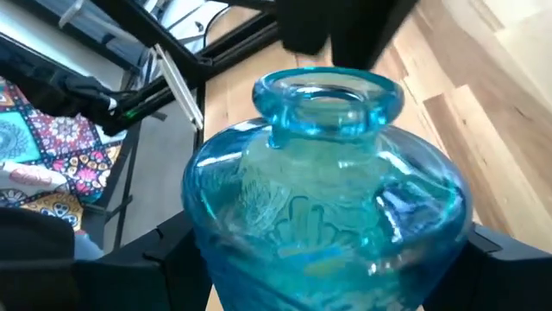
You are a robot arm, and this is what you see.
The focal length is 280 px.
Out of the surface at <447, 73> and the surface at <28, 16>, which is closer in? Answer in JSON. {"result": "surface at <447, 73>"}
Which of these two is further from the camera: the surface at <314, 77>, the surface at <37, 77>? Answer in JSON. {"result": "surface at <37, 77>"}
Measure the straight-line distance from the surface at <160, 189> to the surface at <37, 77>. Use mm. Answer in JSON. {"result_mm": 1469}
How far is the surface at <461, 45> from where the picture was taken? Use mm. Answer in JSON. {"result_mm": 308}
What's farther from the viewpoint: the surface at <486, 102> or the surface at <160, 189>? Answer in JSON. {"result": "surface at <160, 189>"}
